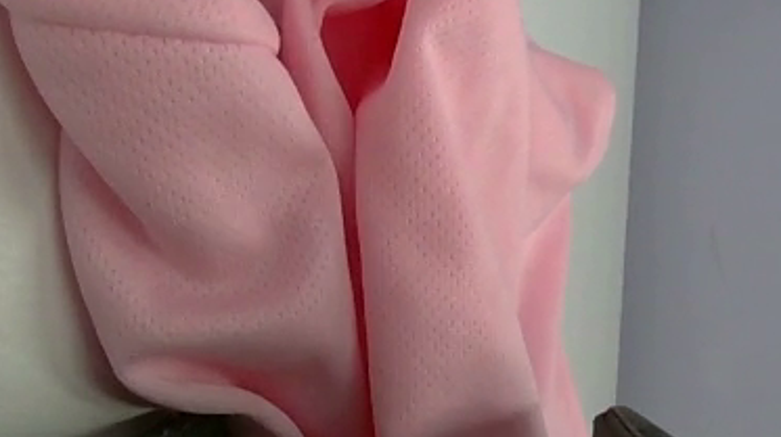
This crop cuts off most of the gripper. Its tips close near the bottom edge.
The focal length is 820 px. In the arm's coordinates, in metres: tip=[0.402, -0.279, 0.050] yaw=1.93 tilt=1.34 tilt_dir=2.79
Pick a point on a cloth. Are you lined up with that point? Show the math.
Cloth: at (327, 153)
Spot straight below the gripper: (405, 420)
Gap right in the image ≈ -0.025 m
Gap up in the image ≈ 0.045 m
Image right, in the arm's axes = (cos(yaw), sin(yaw)) = (cos(1.93), sin(1.93)) = (-0.352, 0.936)
Image up, in the arm's axes = (-sin(yaw), cos(yaw)) = (-0.936, -0.352)
Move = gap right × image right + gap up × image up = -0.025 × (-0.352, 0.936) + 0.045 × (-0.936, -0.352) = (-0.033, -0.039) m
Target = tip + move = (0.402, -0.279) + (-0.033, -0.039) = (0.369, -0.318) m
Distance to move = √((-0.033)² + (-0.039)²) = 0.051 m
Lined up (within 0.02 m)? 0.051 ≥ 0.02, so no
